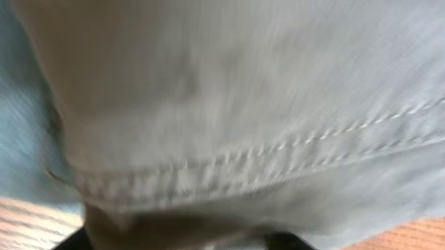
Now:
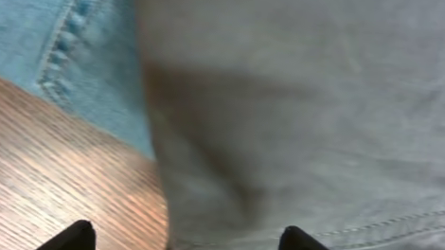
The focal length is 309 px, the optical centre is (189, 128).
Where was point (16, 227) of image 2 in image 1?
out of view
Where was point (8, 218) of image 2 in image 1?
out of view
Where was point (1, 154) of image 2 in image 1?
out of view
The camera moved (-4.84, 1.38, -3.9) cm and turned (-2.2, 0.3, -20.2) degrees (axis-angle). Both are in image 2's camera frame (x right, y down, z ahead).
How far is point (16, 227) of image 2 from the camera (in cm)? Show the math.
In image 1: out of view, so can't triangulate
Depth by eye ≈ 19.6 cm
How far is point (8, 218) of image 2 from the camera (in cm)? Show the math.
In image 1: out of view, so can't triangulate
Depth by eye ≈ 19.4 cm
